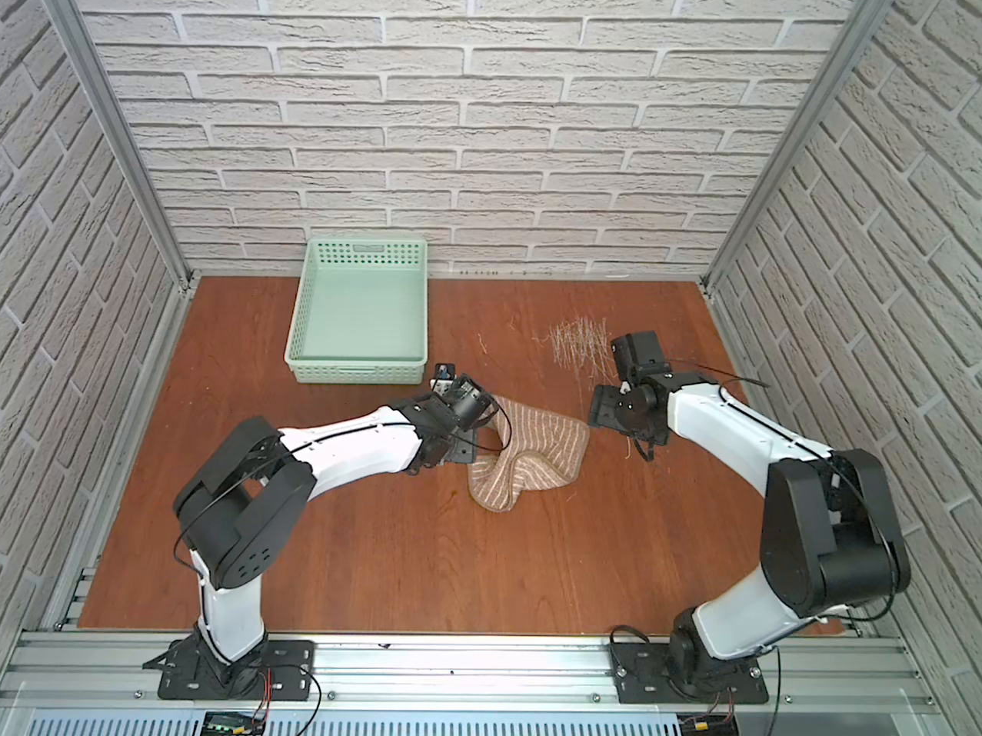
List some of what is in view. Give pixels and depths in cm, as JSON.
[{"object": "mint green plastic basket", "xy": [362, 311], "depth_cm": 117.4}, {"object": "aluminium front rail frame", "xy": [489, 691], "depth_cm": 75.2}]
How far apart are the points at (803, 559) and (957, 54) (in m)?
0.687
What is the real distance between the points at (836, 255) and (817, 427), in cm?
28.9
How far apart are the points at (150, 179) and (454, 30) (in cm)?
63.8
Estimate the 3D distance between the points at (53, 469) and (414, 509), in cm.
55.5
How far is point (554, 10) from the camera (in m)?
0.845
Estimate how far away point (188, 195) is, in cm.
111.2
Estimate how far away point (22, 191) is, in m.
0.761
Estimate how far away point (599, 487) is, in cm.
93.6
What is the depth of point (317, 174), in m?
1.072
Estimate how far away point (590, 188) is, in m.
1.096
